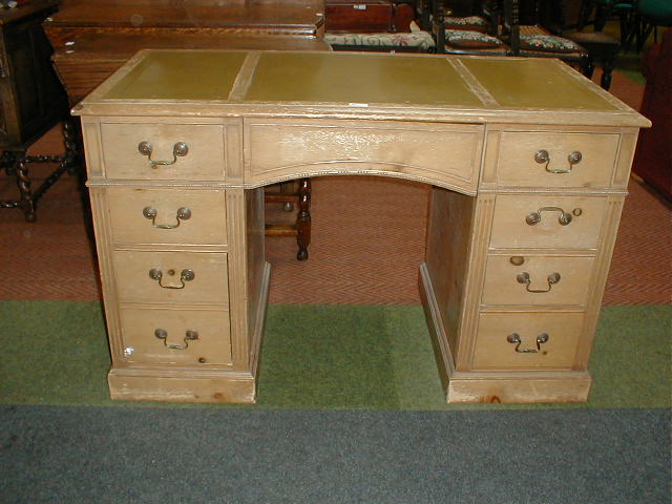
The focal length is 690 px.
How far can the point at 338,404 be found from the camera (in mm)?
2238

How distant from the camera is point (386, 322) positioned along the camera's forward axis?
8.96 feet

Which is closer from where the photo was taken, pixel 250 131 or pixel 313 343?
pixel 250 131

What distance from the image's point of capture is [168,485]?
1907 millimetres

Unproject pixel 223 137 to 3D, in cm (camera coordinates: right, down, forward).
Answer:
(-30, -31, 186)

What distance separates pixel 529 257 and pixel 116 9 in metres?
2.51

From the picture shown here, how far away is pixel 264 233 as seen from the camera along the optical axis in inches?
112

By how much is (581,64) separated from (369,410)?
3845 mm

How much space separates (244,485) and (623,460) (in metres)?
1.10

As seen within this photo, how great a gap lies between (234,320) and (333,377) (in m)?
0.45

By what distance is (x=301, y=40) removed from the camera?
327 cm

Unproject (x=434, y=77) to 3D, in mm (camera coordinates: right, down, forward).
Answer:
(308, -549, 2180)

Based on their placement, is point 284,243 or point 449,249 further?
point 284,243

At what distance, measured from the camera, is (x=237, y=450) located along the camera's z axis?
2.03 meters

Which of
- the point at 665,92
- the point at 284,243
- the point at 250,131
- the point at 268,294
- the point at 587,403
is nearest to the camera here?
the point at 250,131

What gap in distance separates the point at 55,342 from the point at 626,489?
6.44 ft

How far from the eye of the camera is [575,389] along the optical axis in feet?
7.41

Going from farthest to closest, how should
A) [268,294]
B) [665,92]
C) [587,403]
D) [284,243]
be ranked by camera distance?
[665,92], [284,243], [268,294], [587,403]

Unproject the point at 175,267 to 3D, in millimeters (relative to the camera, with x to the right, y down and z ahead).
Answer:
(-474, 45, 2057)

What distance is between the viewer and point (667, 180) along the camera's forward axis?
398 cm

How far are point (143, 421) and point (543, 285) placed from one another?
4.25 ft

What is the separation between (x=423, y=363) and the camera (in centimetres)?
248
